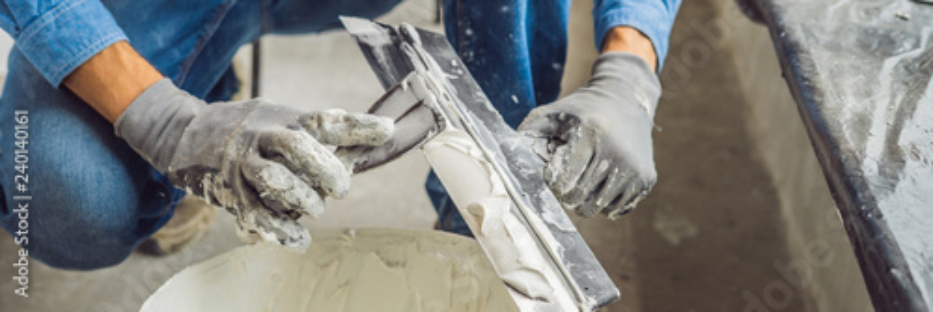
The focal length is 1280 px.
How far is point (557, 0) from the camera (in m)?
1.217
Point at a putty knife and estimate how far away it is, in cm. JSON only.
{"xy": [405, 127], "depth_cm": 97.9}
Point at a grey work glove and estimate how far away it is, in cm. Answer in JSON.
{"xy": [249, 156], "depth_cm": 95.8}
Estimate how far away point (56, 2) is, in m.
1.044
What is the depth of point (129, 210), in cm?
115.7
